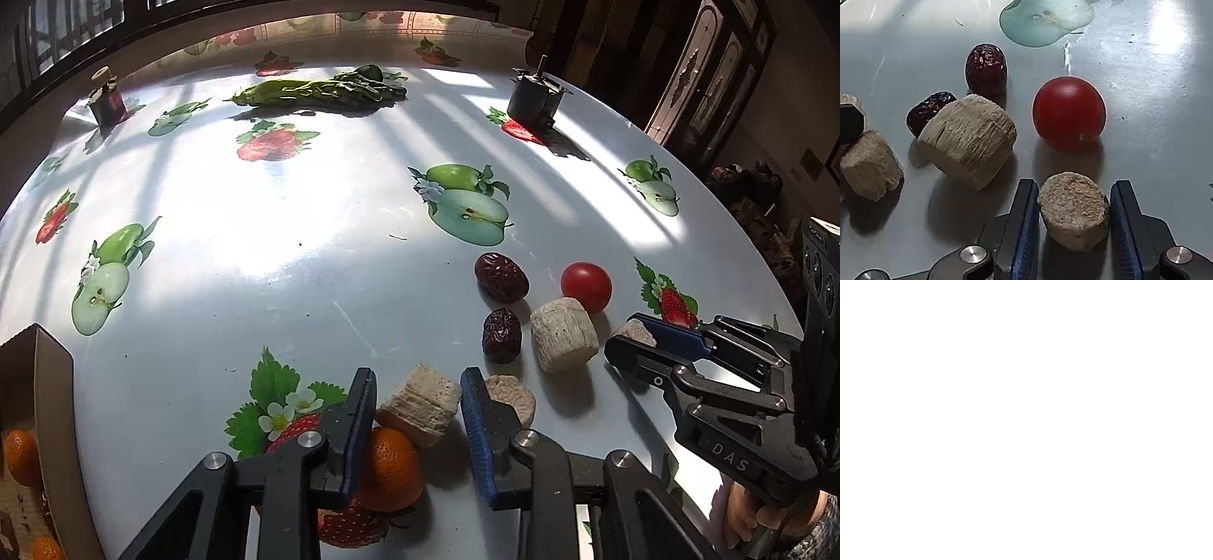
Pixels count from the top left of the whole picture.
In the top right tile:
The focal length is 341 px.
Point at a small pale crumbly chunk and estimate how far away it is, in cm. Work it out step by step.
Pixel: (1074, 218)
Edges: (1044, 223), (1106, 200)
Size in pixels = √((1106 - 1044)² + (223 - 200)²) = 66 px
True size ≈ 2.1 cm
Depth = focal length · true size / size in pixels = 341 · 2.1 / 66 = 10.8 cm
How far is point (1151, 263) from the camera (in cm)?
7.3
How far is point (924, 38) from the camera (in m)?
0.212
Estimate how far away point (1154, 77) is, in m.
0.169
